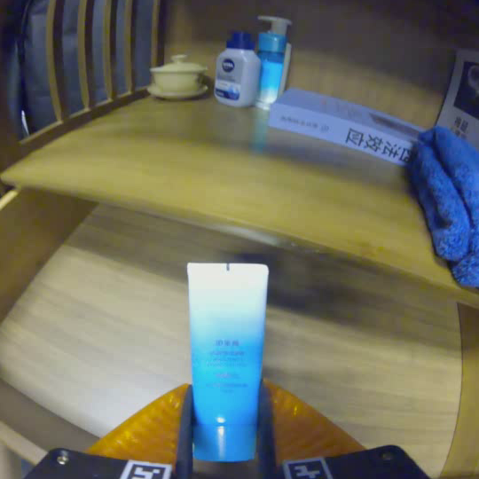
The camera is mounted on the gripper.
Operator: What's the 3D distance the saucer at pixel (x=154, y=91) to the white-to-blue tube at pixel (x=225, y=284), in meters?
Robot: 0.368 m
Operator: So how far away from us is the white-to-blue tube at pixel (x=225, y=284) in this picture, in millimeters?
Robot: 124 mm
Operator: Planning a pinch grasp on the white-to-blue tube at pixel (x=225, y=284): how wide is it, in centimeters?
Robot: 3.2 cm
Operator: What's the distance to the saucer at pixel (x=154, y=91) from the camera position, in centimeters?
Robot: 31.1 cm
